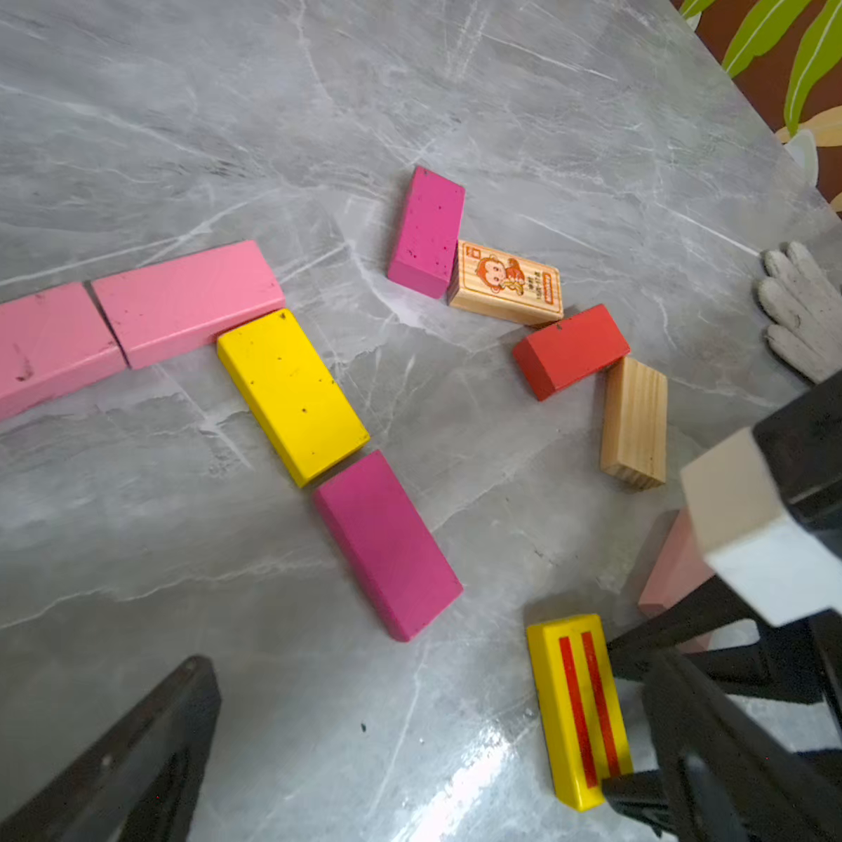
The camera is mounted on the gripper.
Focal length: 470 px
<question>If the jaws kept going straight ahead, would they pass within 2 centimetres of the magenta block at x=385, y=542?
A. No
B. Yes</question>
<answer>A.</answer>
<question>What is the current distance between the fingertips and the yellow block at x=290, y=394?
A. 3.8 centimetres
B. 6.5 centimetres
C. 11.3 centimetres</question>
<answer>C.</answer>
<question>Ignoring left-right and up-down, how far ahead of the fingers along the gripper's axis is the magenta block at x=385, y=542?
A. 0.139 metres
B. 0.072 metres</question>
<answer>B.</answer>
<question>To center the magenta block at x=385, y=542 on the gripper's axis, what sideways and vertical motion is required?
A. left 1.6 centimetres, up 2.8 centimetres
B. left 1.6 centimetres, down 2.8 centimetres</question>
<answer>B.</answer>
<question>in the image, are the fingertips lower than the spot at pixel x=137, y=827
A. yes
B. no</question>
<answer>B.</answer>
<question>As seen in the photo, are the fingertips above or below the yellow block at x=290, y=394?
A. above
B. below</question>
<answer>B.</answer>
